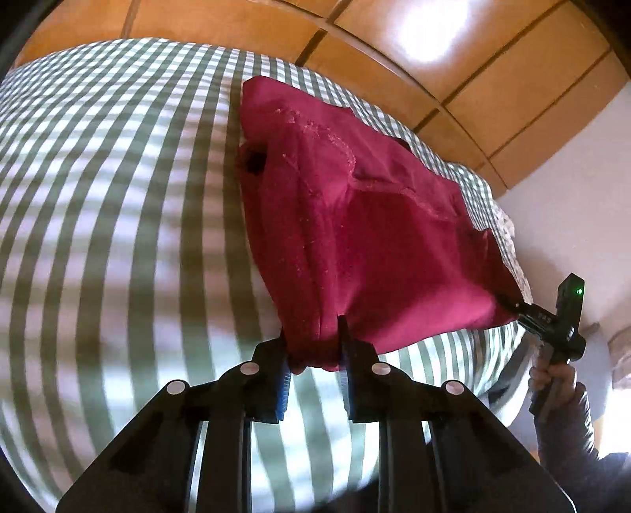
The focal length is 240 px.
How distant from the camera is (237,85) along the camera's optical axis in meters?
0.275

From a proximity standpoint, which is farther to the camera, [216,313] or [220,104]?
[220,104]

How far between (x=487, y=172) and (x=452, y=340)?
0.966 m

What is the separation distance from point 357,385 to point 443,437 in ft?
0.110

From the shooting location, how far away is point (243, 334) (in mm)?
138

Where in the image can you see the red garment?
(354, 236)

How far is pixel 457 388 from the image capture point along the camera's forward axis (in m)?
0.062

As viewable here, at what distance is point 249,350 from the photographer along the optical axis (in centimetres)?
13.5

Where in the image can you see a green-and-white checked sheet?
[118,197]

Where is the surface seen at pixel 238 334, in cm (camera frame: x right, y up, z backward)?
(-4.5, -4.0, -13.6)

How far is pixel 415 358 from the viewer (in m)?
0.205

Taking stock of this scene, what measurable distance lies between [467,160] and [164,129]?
97.8cm

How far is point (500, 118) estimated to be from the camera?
0.536 meters

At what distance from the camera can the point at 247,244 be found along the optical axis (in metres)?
0.167

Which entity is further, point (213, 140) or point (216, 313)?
point (213, 140)

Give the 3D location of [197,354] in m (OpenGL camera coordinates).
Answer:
(-0.065, -0.049, -0.118)

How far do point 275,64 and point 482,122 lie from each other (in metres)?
0.679

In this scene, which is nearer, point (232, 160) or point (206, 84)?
point (232, 160)

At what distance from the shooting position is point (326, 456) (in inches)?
4.98
